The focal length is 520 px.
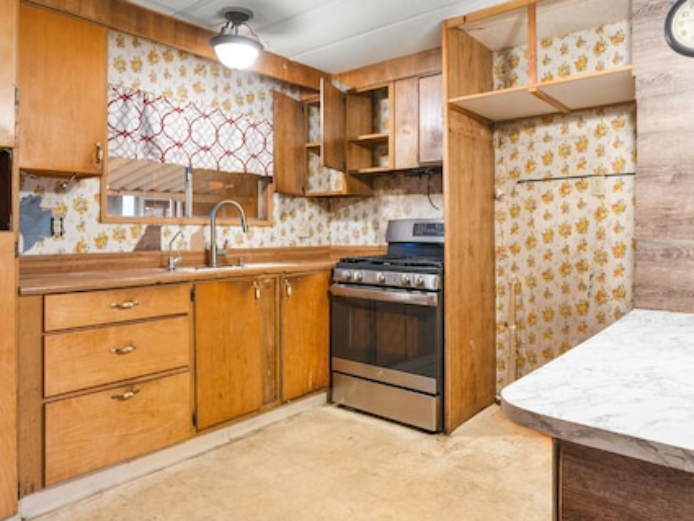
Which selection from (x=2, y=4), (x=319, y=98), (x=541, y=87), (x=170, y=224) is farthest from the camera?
(x=319, y=98)

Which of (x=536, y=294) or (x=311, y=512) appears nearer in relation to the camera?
(x=311, y=512)

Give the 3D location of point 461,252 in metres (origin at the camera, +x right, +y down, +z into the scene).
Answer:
(0.71, -0.05, 3.23)

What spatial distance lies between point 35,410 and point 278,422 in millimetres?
1484

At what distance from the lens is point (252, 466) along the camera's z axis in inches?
107

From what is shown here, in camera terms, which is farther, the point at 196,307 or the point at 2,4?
the point at 196,307

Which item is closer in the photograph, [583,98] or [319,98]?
[583,98]

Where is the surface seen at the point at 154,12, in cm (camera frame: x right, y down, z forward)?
(-112, -144, 297)

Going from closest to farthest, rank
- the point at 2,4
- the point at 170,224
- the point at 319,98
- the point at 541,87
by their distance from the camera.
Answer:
the point at 2,4 < the point at 541,87 < the point at 170,224 < the point at 319,98

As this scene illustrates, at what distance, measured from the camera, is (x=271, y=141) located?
4018mm

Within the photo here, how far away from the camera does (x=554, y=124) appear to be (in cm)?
342

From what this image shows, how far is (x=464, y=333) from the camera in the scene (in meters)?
3.30

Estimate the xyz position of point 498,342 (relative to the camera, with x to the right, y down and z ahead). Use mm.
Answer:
(1081, 579, 3702)

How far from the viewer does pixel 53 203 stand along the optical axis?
2.79 metres

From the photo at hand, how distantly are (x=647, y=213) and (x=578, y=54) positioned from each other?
137 cm

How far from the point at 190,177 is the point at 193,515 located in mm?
2151

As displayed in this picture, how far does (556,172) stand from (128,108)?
273 centimetres

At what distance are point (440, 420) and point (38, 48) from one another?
9.68ft

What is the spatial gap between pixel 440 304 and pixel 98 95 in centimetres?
223

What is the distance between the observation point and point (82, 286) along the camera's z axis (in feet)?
7.61

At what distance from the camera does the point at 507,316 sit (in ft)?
12.0

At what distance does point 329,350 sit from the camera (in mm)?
3673

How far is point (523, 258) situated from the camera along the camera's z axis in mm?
3582
